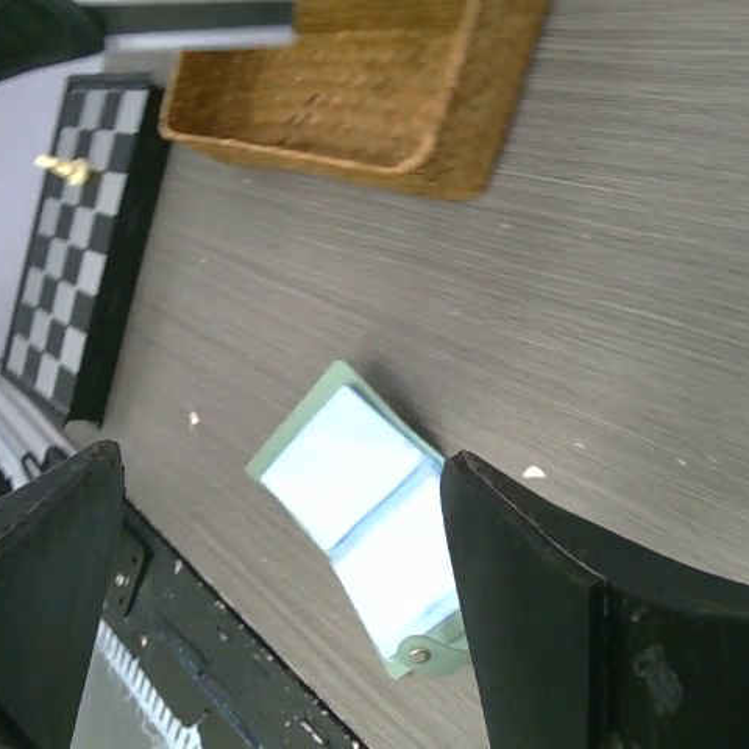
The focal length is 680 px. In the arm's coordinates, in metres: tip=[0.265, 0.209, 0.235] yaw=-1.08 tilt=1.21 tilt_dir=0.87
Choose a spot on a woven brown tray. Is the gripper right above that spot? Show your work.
Woven brown tray: at (376, 105)
Where the gripper would land: (630, 475)
Offset right in the picture ≈ -0.131 m
Offset up in the picture ≈ 0.235 m
Picture right, in the arm's axes = (cos(yaw), sin(yaw)) = (cos(-1.08), sin(-1.08)) = (0.471, -0.882)
Picture up, in the arm's axes = (-sin(yaw), cos(yaw)) = (0.882, 0.471)
Move = offset right × picture right + offset up × picture up = -0.131 × (0.471, -0.882) + 0.235 × (0.882, 0.471) = (0.146, 0.226) m
Target = tip + move = (0.265, 0.209) + (0.146, 0.226) = (0.411, 0.435) m
Length of the move = √(0.146² + 0.226²) = 0.269 m
Lined up (within 0.02 m)? 0.269 ≥ 0.02, so no
